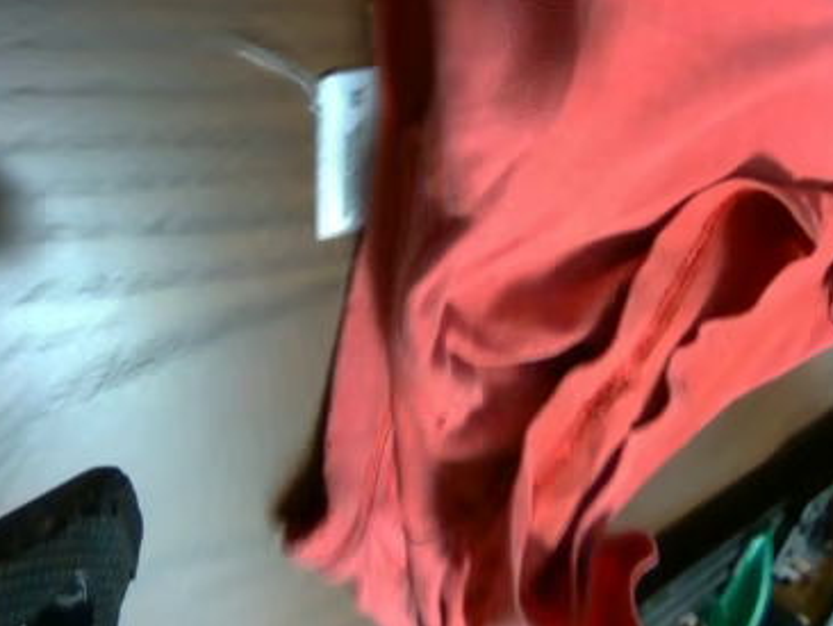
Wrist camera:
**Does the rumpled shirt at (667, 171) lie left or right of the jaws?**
Right.

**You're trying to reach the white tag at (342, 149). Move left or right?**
Left.

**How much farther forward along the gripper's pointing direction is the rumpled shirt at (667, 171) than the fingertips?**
0.084 m.

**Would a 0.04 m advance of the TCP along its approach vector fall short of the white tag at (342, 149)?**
Yes.

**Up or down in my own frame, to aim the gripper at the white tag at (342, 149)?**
Up.

